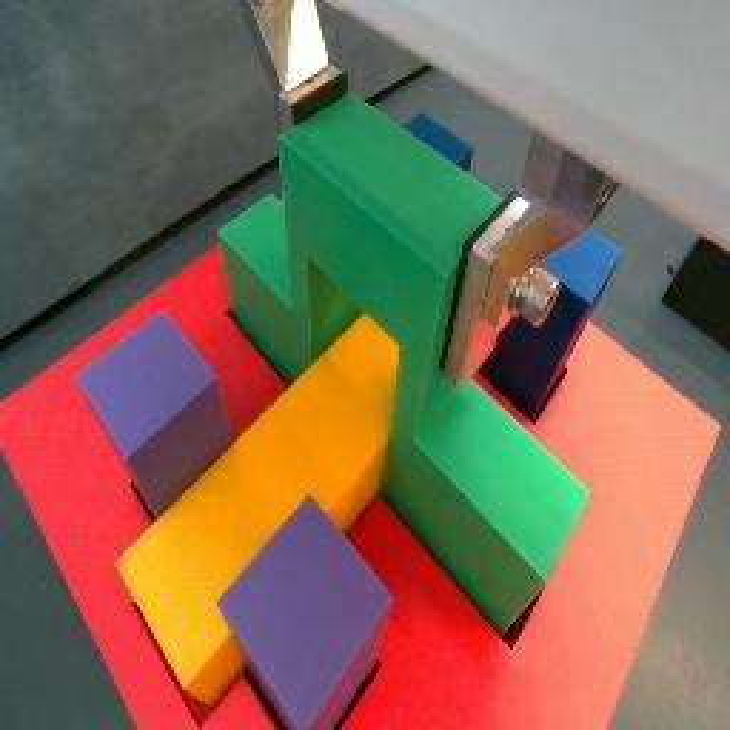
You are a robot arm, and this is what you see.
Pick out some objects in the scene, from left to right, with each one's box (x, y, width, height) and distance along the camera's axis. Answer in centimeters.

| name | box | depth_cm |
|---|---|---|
| red board | [0, 251, 719, 479] | 19.3 |
| purple block | [77, 311, 154, 205] | 12.9 |
| yellow block | [117, 317, 282, 390] | 15.6 |
| purple block | [220, 499, 174, 231] | 10.3 |
| blue block | [405, 114, 68, 57] | 20.0 |
| blue block | [479, 231, 143, 188] | 18.7 |

